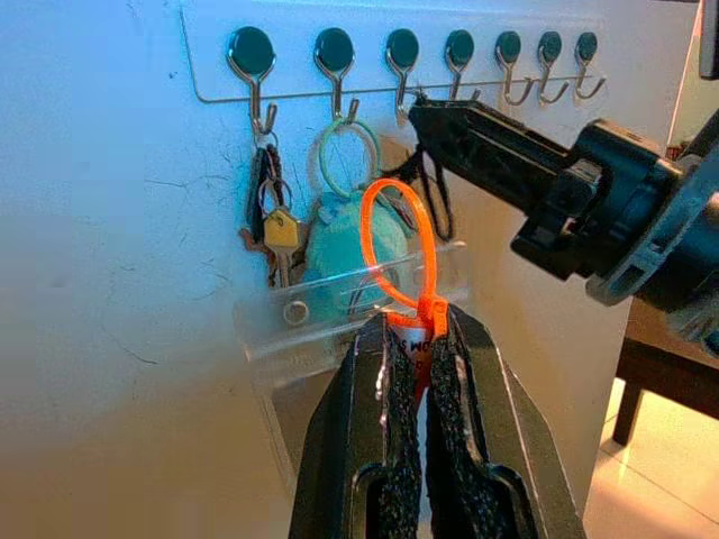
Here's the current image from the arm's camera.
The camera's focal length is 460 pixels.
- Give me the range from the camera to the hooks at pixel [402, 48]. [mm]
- 233 mm
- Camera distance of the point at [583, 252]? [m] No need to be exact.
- 0.19 m
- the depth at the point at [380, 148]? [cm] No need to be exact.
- 25 cm
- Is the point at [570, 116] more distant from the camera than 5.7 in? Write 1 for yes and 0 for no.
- 1
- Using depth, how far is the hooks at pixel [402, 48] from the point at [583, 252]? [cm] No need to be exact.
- 13 cm
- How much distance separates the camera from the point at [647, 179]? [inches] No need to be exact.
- 7 in
